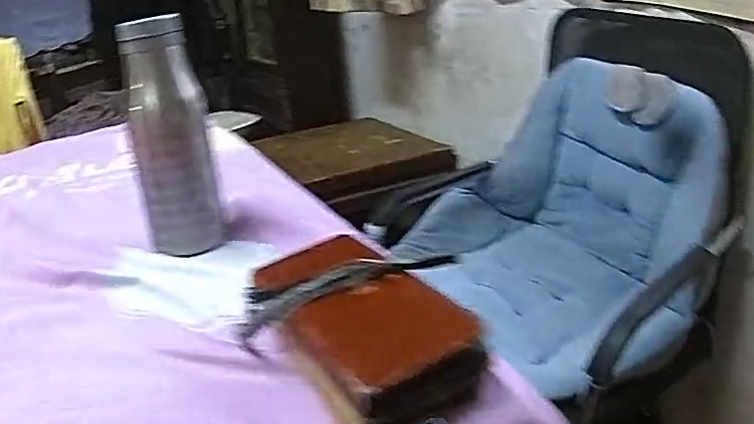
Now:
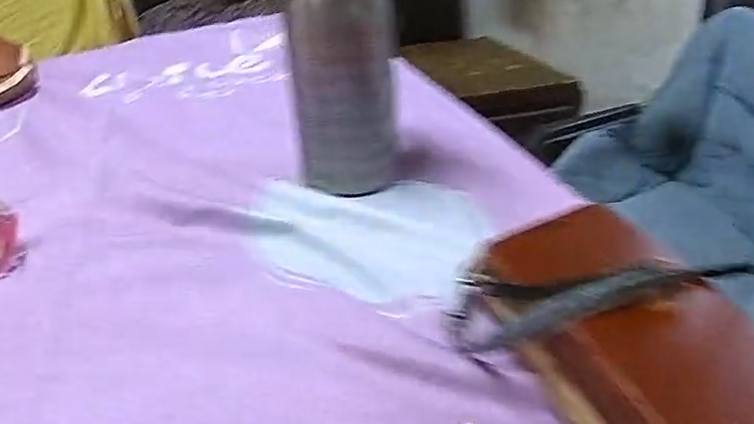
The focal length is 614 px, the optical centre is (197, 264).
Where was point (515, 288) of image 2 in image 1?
[263, 294]
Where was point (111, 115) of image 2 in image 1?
[11, 210]
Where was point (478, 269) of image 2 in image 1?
[247, 287]
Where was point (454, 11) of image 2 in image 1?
[339, 96]
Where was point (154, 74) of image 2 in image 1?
[50, 174]
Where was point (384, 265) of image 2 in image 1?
[199, 298]
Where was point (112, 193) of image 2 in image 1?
[12, 268]
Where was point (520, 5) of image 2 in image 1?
[397, 84]
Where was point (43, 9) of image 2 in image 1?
out of view
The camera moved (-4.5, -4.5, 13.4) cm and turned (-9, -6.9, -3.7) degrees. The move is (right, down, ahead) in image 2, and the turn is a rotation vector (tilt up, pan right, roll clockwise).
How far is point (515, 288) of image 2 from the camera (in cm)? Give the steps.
Match in image 1: (263, 294)
Lens distortion: too large to triangulate
Depth ≈ 22.9 cm
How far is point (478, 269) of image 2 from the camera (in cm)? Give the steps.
Match in image 1: (247, 287)
Lens distortion: too large to triangulate
Depth ≈ 26.4 cm
